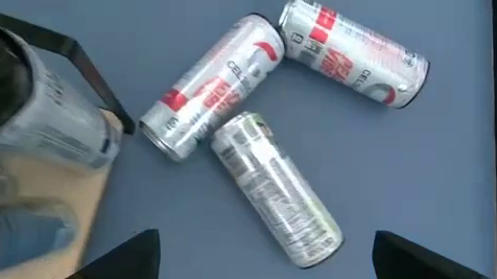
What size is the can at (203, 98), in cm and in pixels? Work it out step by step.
True size: about 15.6 cm
Endpoints: (156, 146), (273, 28)
Size in the image = sqrt((273 - 156)^2 + (146 - 28)^2) = 166 px
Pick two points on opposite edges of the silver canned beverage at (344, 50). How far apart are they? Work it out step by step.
True size: about 15.4 cm
Endpoints: (280, 18), (420, 88)
Size in the image = sqrt((420 - 280)^2 + (88 - 18)^2) = 157 px
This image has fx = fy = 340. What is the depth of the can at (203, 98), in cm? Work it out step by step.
Depth = focal length * true size / size in the image = 340 * 15.6 / 166 = 32.0 cm
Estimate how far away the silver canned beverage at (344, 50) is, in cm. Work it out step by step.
Depth = focal length * true size / size in the image = 340 * 15.4 / 157 = 33.4 cm
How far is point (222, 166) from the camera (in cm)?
35.6
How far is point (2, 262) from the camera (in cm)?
18.0
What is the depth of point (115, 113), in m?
0.290
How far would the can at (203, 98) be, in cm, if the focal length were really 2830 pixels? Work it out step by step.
Depth = focal length * true size / size in the image = 2830 * 15.6 / 166 = 266.0 cm
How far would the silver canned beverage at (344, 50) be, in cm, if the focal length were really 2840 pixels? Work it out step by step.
Depth = focal length * true size / size in the image = 2840 * 15.4 / 157 = 278.6 cm
